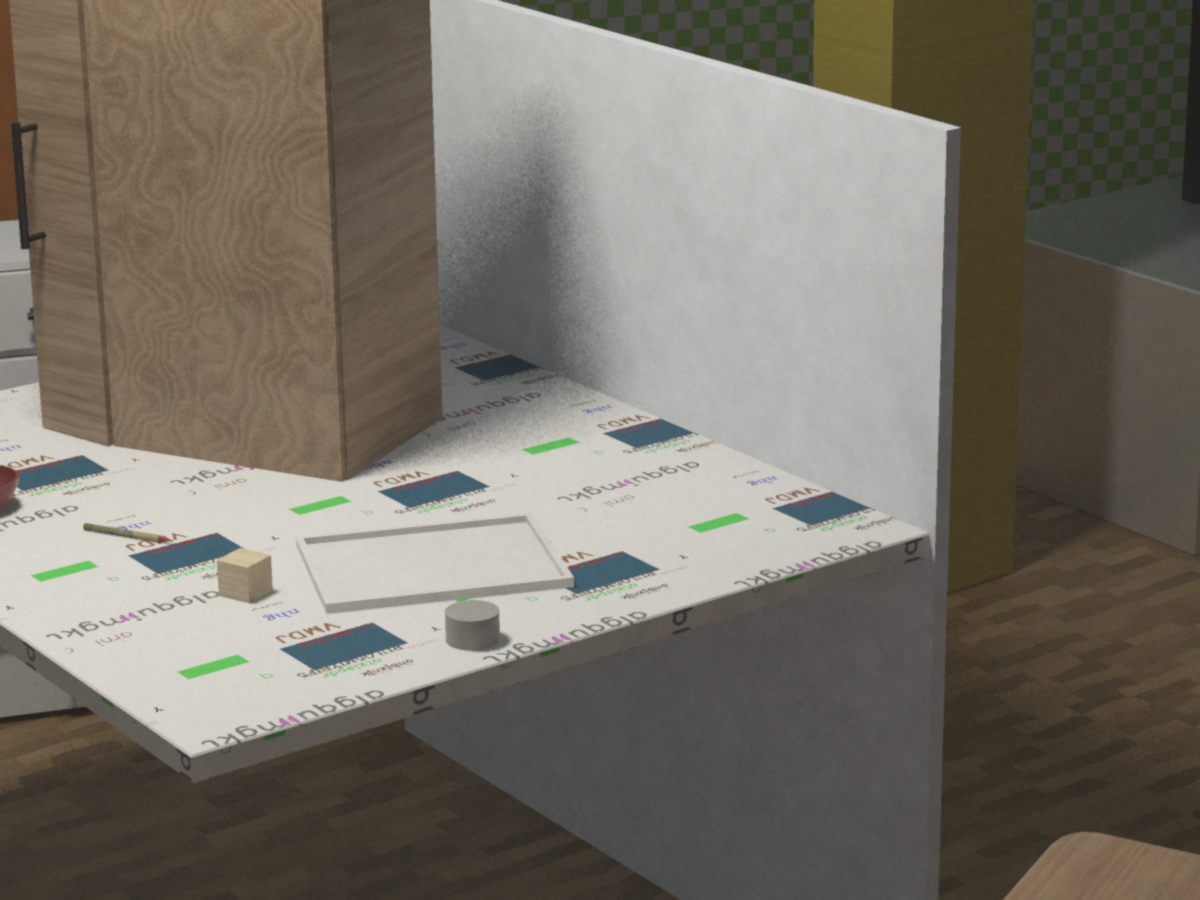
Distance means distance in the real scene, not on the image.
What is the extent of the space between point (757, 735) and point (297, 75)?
3.222 feet

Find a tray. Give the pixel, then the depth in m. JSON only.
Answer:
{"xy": [431, 562], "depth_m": 3.315}

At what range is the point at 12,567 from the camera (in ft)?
10.903

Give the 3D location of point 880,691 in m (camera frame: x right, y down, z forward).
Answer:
(0.321, 0.277, 3.519)

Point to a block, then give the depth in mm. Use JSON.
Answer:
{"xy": [244, 575], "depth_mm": 3212}

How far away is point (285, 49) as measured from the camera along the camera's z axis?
340.8 centimetres

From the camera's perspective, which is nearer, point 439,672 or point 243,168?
point 439,672

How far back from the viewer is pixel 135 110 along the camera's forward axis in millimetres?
3519

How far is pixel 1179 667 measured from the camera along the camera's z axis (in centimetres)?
462.0

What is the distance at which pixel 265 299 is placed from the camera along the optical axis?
138.80 inches

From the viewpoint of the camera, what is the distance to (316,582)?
324.4cm

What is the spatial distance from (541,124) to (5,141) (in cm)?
186.0

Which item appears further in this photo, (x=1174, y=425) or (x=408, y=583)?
(x=1174, y=425)

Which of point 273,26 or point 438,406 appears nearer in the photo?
point 273,26

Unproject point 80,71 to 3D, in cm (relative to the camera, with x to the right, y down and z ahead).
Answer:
(-59.7, -43.5, 352.9)

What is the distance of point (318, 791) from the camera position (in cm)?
425.8

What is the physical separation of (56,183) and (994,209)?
167.4 cm

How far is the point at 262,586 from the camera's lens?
3.235 metres

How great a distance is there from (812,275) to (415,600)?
61.1 centimetres
